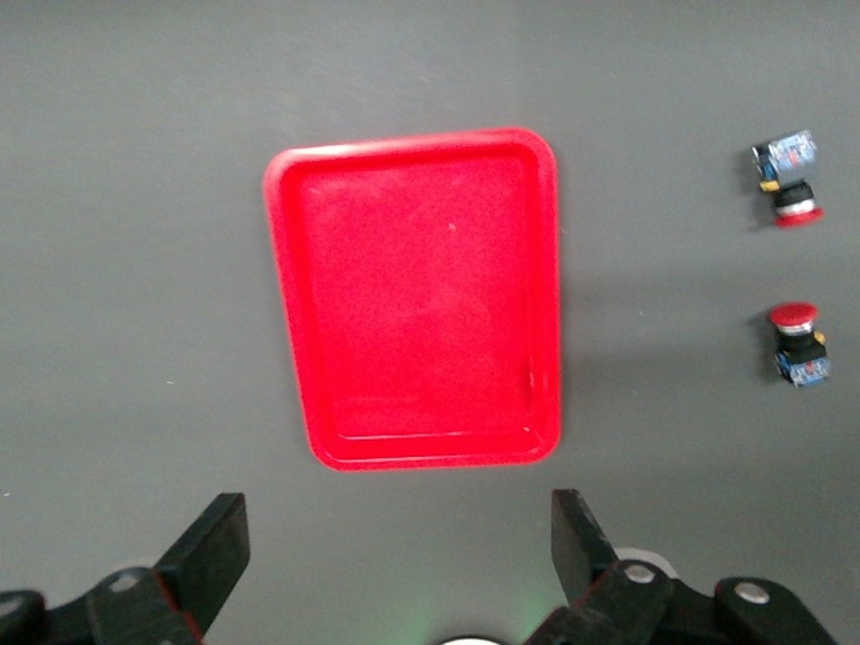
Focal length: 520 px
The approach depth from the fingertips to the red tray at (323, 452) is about 39.1 centimeters.
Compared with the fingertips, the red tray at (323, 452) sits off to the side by 11.1 centimeters to the left.
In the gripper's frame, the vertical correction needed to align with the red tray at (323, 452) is 10.7 centimeters down.
